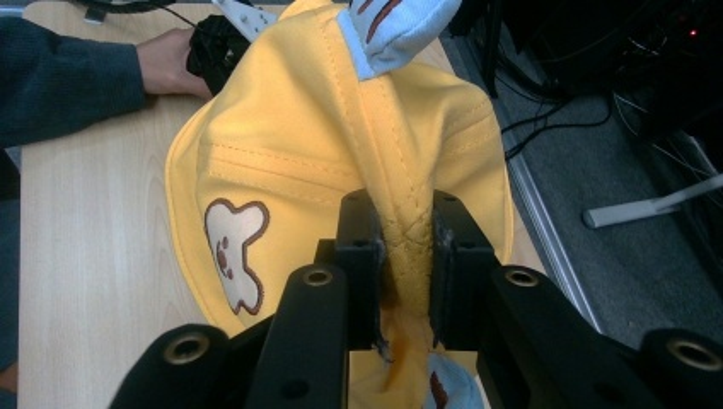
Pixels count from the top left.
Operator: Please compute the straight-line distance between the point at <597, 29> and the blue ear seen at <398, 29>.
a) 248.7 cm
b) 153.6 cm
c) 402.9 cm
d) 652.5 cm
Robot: b)
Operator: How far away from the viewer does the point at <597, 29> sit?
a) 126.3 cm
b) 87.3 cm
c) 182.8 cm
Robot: a)
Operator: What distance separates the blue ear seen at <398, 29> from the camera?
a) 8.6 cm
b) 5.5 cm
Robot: a)
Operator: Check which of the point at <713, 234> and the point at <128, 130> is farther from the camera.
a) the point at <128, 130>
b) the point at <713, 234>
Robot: b)
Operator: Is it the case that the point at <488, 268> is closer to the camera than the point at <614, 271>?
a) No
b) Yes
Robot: b)
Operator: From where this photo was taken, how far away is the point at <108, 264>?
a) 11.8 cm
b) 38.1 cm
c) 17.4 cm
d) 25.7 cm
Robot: b)
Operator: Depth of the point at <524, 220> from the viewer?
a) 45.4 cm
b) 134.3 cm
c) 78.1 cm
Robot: b)
